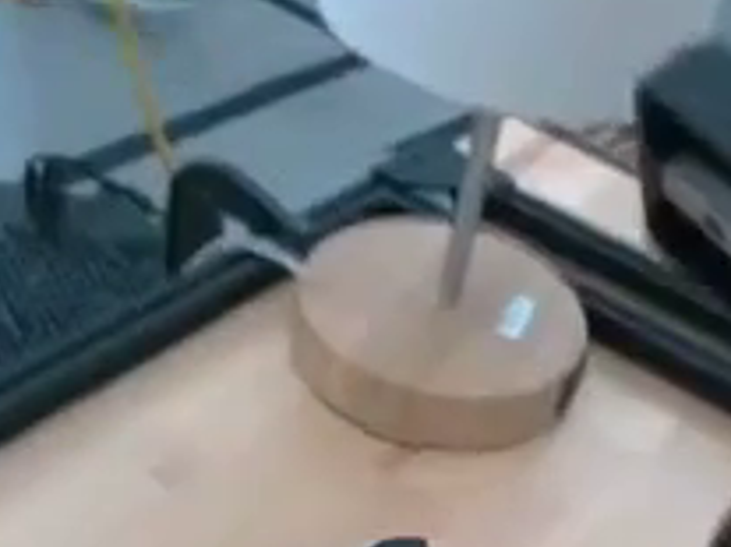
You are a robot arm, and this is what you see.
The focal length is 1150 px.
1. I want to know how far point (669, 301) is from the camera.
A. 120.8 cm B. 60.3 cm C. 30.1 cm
B. 60.3 cm
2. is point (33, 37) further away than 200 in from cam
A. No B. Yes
A. No
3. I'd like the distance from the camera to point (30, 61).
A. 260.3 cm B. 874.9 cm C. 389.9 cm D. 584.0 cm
A. 260.3 cm
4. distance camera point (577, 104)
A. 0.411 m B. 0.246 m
A. 0.411 m
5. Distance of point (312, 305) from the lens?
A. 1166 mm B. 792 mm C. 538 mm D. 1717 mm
C. 538 mm
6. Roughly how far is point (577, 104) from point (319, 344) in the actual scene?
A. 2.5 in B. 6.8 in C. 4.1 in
B. 6.8 in
